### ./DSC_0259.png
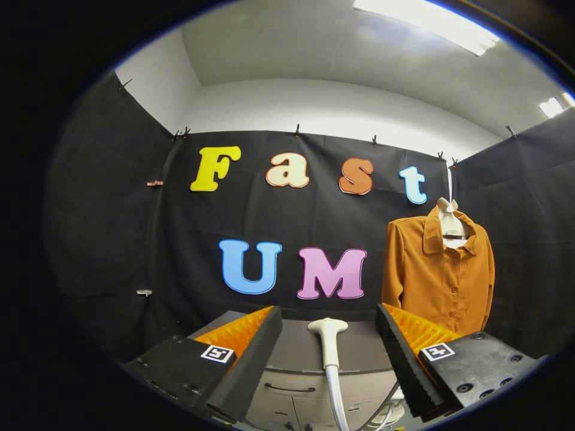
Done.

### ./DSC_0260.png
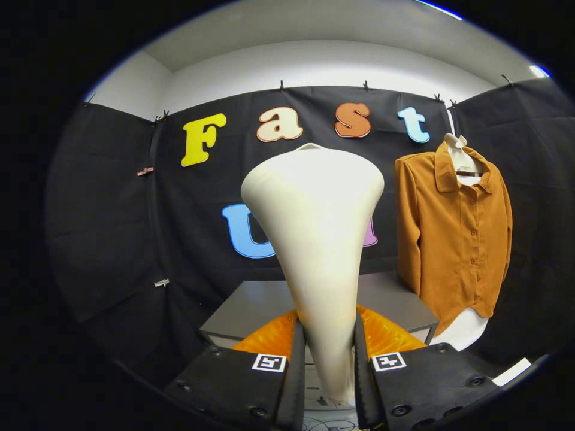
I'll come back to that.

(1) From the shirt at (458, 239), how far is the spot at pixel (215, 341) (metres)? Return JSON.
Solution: {"value_m": 0.714}
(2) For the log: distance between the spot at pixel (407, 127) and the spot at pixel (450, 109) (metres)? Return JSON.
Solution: {"value_m": 0.653}
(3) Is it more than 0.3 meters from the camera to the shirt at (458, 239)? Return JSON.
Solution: {"value": true}
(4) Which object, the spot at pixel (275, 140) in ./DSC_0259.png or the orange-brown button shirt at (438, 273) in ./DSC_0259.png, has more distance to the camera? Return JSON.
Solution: {"value": "spot at pixel (275, 140) in ./DSC_0259.png"}
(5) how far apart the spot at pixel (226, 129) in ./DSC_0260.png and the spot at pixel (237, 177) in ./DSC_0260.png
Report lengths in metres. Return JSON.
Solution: {"value_m": 0.327}
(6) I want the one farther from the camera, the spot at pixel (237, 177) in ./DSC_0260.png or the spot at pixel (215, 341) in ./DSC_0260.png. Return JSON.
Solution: {"value": "spot at pixel (237, 177) in ./DSC_0260.png"}
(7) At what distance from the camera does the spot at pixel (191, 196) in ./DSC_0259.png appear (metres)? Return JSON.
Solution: {"value_m": 1.006}
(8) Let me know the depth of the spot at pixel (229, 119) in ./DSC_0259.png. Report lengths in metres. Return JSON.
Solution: {"value_m": 1.301}
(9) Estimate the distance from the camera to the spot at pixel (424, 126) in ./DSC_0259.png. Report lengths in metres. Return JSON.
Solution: {"value_m": 1.294}
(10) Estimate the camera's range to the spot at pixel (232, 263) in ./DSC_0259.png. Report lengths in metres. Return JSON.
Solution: {"value_m": 0.945}
